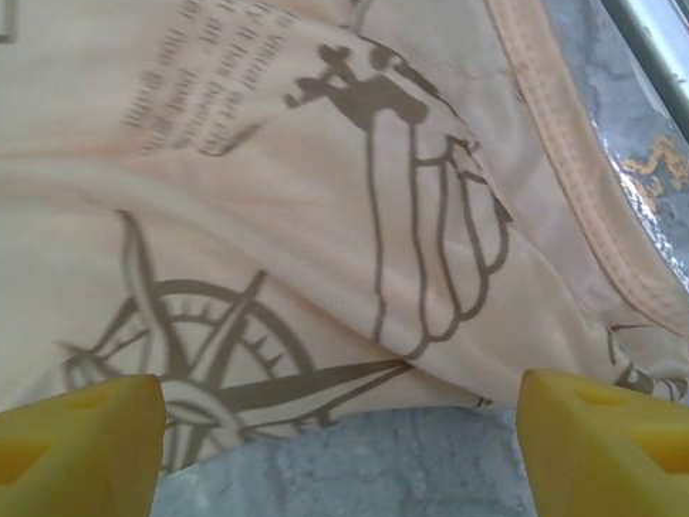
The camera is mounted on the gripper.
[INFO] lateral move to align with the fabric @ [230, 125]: Left by 28 mm.
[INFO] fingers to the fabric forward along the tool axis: 69 mm.
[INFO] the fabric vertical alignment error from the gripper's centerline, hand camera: Up by 26 mm.
